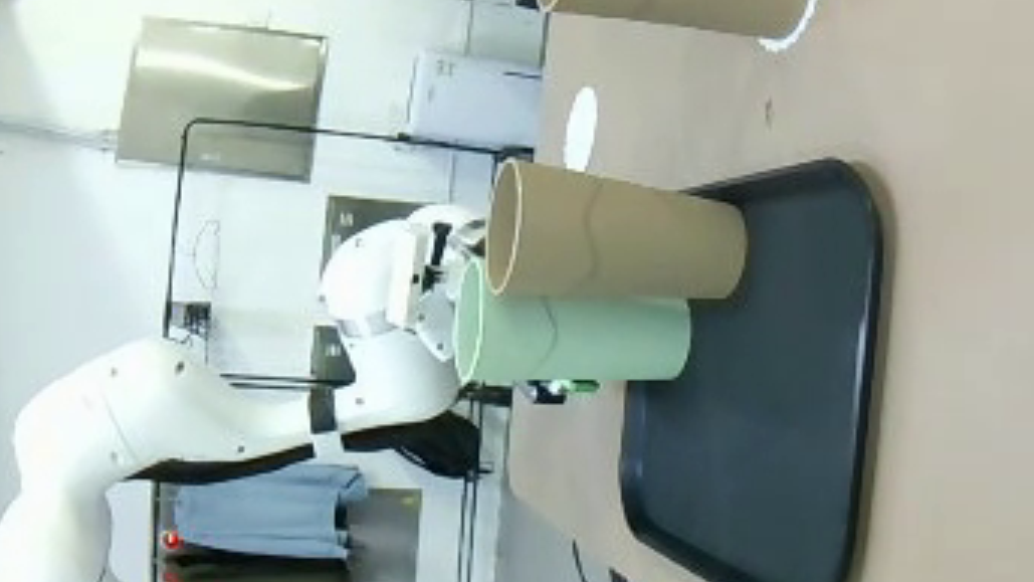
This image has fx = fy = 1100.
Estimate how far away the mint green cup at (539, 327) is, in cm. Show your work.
True size ≈ 16.8 cm
Edges: (455, 319), (689, 343)
Size in pixels = sqrt((689 - 455)^2 + (343 - 319)^2) = 235 px
Depth = focal length * true size / size in pixels = 1100 * 16.8 / 235 = 78.6 cm
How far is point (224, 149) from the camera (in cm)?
406.8
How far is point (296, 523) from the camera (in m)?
4.16
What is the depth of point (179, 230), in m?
4.03
